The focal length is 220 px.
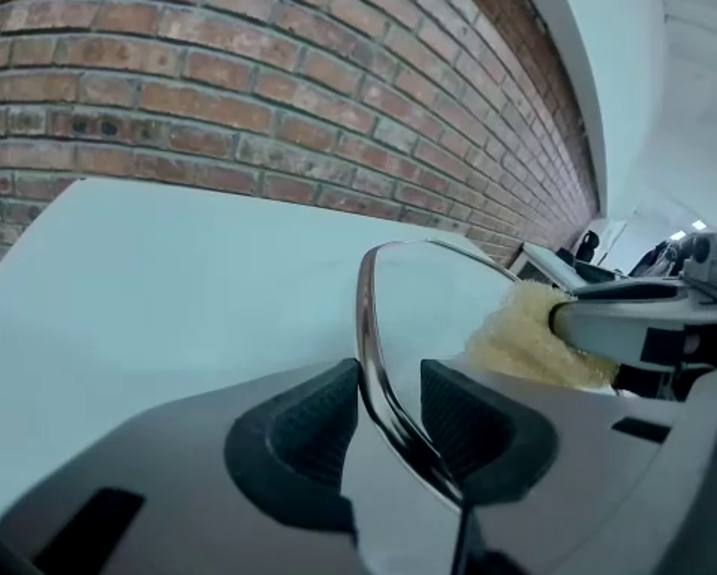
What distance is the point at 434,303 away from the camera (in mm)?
301

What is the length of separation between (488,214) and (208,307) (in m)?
0.916

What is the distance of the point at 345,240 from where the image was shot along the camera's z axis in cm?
32.4

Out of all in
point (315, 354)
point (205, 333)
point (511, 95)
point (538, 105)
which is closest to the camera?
point (205, 333)

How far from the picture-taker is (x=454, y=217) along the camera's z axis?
0.693 m

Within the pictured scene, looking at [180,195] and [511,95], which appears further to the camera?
[511,95]

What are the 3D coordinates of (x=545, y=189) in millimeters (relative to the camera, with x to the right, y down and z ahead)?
(931, -466, 831)

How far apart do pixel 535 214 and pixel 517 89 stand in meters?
0.772

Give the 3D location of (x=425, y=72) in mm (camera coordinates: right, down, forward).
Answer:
(129, -440, 326)

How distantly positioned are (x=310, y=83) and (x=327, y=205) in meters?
0.251

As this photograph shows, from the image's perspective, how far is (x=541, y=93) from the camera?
0.426 metres

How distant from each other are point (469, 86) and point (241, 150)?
20.90 inches

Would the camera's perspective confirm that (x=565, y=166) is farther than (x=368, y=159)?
Yes

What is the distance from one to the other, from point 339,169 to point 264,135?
0.536 feet

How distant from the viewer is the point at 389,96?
1.142 feet

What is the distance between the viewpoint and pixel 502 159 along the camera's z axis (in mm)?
584

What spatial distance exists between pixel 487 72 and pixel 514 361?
655 mm

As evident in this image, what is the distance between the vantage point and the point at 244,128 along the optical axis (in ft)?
1.011

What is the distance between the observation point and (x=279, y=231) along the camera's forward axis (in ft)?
0.913

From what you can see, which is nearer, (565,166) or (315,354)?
(315,354)

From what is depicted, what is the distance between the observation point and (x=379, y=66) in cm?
29.8

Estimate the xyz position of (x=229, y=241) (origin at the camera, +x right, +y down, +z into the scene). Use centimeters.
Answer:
(-14.0, -4.6, 22.9)

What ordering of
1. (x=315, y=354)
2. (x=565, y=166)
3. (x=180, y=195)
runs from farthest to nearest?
(x=565, y=166), (x=180, y=195), (x=315, y=354)
